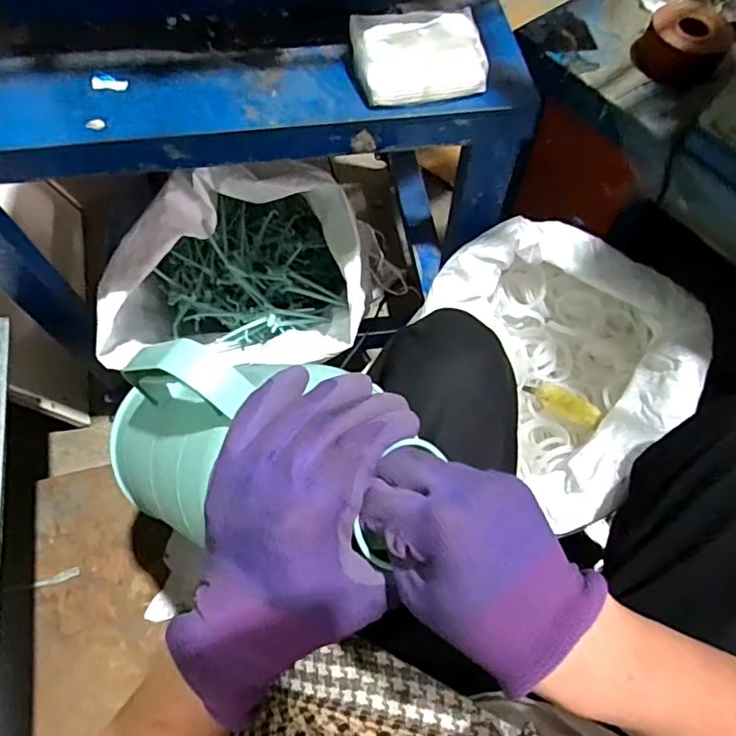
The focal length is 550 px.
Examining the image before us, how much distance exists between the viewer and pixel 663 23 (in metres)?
0.647

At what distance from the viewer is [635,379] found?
0.670 meters

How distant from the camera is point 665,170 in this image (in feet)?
2.129

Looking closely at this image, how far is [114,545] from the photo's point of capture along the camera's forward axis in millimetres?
891

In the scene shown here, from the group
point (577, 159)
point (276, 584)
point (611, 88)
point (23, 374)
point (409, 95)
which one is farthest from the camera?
point (23, 374)

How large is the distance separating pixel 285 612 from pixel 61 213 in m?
1.276

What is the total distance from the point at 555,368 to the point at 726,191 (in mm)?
300

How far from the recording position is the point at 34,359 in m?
1.026

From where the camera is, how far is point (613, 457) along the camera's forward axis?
24.34 inches

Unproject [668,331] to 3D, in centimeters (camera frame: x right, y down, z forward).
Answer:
(37.2, -4.6, 66.6)

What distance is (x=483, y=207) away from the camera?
0.676m

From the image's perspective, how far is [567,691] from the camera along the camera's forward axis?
0.245 meters

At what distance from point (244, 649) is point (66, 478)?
2.499ft

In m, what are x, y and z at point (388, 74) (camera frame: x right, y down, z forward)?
(0.021, -0.283, 0.525)

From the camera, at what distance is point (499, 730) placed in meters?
0.346

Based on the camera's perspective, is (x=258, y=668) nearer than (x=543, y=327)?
Yes

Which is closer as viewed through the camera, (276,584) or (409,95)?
(276,584)

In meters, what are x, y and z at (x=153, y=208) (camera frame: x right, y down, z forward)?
(-0.298, -0.224, 0.781)

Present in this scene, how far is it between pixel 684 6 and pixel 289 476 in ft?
2.454

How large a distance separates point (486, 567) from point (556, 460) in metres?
0.508

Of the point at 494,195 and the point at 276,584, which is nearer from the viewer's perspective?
the point at 276,584

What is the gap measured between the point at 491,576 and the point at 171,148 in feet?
1.576

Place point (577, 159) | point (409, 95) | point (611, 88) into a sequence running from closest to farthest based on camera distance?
1. point (409, 95)
2. point (611, 88)
3. point (577, 159)
